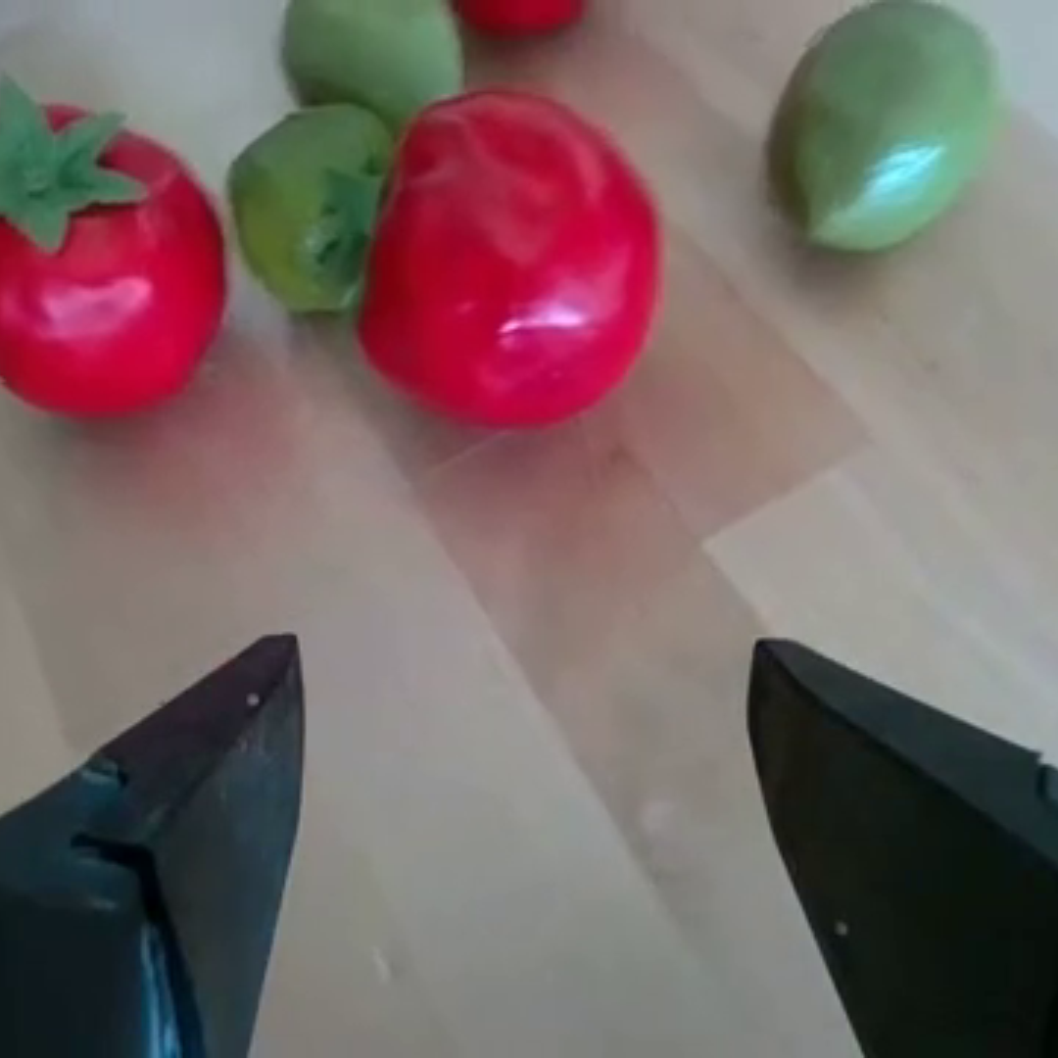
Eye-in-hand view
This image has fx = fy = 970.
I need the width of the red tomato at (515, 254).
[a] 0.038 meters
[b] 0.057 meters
[b] 0.057 meters
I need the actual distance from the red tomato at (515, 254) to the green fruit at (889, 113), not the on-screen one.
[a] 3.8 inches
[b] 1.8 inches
[a] 3.8 inches
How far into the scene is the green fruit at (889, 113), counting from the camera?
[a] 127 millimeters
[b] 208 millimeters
[b] 208 millimeters
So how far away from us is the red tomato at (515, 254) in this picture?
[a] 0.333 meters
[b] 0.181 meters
[b] 0.181 meters
